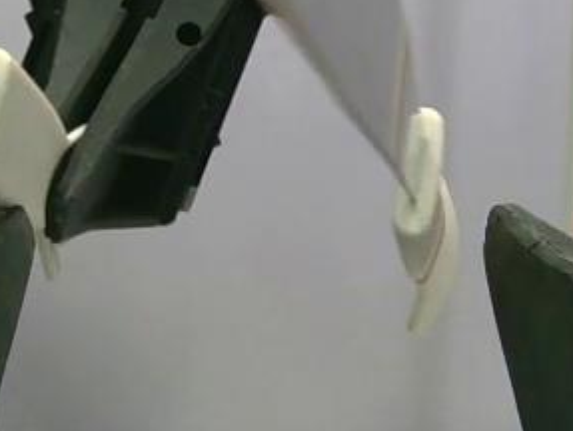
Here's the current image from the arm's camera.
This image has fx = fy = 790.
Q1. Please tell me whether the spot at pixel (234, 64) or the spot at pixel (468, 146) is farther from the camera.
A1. spot at pixel (468, 146)

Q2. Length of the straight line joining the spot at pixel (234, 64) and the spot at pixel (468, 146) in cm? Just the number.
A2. 53.4

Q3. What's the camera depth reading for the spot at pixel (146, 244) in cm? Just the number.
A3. 79.9

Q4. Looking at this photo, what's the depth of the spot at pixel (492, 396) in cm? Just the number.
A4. 86.6

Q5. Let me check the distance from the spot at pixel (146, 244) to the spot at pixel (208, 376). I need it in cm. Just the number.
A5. 16.0

